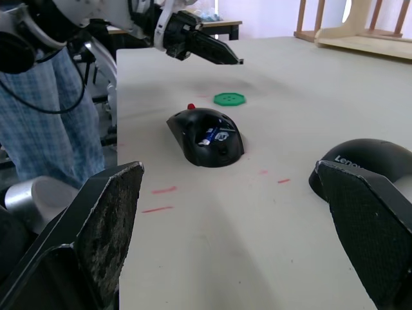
[request] For this image, determine the depth of the mouse cover at (370, 165). (in inches) Reply in plain English.
[reply] The mouse cover at (370, 165) lies at roughly 7.6 inches from the camera.
[request] For this image, determine the depth of the spot at pixel (252, 247). (in inches) Reply in plain English.
[reply] The spot at pixel (252, 247) lies at roughly 6.4 inches from the camera.
[request] For this image, determine the depth of the spot at pixel (289, 258). (in inches) Reply in plain English.
[reply] The spot at pixel (289, 258) lies at roughly 6.1 inches from the camera.
[request] For this image, determine the depth of the spot at pixel (157, 24). (in inches) Reply in plain English.
[reply] The spot at pixel (157, 24) lies at roughly 12.8 inches from the camera.
[request] For this image, determine the depth of the spot at pixel (69, 126). (in inches) Reply in plain English.
[reply] The spot at pixel (69, 126) lies at roughly 37.2 inches from the camera.
[request] For this image, determine the depth of the spot at pixel (393, 271). (in inches) Reply in plain English.
[reply] The spot at pixel (393, 271) lies at roughly 2.4 inches from the camera.
[request] the depth at the spot at pixel (68, 218)? (in inches) Reply in plain English.
[reply] The distance from the camera to the spot at pixel (68, 218) is 2.4 inches.
[request] What is the distance between the camera and the spot at pixel (207, 156)? (in inches) Reply in plain English.
[reply] The spot at pixel (207, 156) lies at roughly 9.4 inches from the camera.
